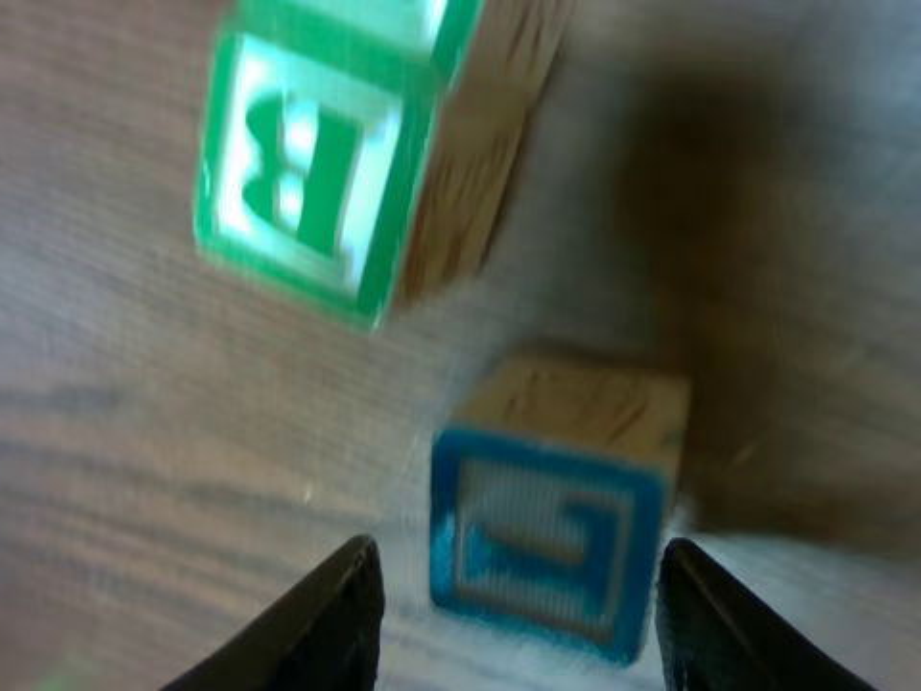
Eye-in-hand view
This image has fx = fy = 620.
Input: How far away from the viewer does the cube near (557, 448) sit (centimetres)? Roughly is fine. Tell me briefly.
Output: Maybe 7 cm.
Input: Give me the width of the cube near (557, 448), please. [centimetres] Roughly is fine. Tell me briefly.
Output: About 3 cm.
